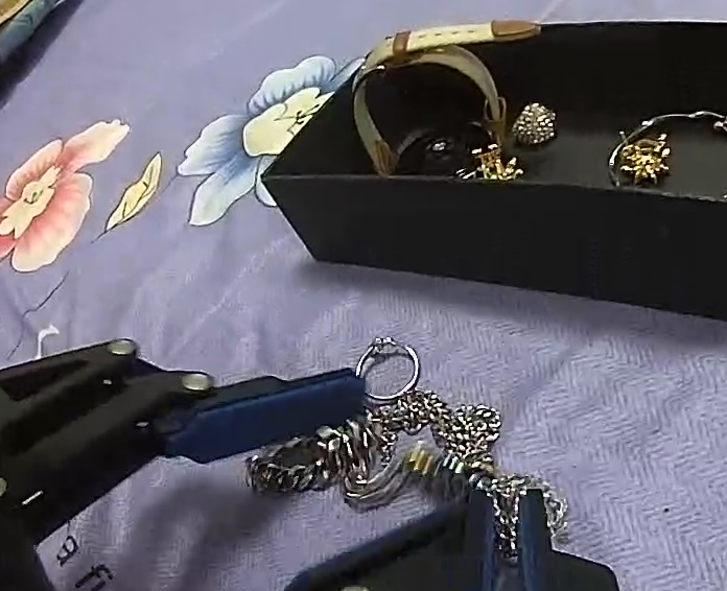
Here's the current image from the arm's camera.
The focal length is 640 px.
Could you estimate how far the tan-strapped watch at pixel (429, 87) is from the camera? Use inches. Answer: 10.4
Please estimate how far the tan-strapped watch at pixel (429, 87) lies from the black box at pixel (607, 275). Use inches. Answer: 5.3
Which is nearer in depth, the spot at (584, 446) or the small sparkly charm at pixel (536, 123)? Answer: spot at (584, 446)
Based on this photo, what's the distance between the small sparkly charm at pixel (536, 123) and the spot at (281, 528)? Use inches. Answer: 6.5
What's the depth to the black box at pixel (607, 275)? Use inches. Answer: 6.5
Depth to the spot at (413, 332), please. Use inches. Answer: 7.8
